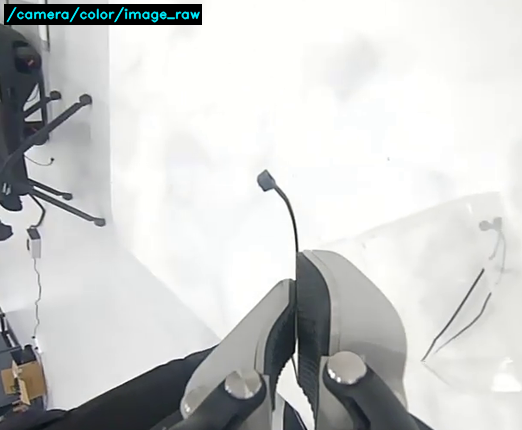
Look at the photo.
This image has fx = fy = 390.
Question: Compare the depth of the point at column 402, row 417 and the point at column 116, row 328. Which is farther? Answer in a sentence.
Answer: Ranking the point at column 402, row 417 and the point at column 116, row 328 by depth, the farther comes out as the point at column 116, row 328.

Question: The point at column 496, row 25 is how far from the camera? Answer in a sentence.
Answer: From where the picture was taken, the point at column 496, row 25 is about 184 millimetres away.

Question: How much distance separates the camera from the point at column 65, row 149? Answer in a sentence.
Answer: The distance between the camera and the point at column 65, row 149 comes out to 2575 millimetres.

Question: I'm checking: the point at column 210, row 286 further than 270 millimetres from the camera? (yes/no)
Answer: Yes.

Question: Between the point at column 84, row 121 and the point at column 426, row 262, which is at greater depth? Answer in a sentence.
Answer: Checking the point at column 84, row 121 against the point at column 426, row 262, the farther from the camera turns out to be the point at column 84, row 121.

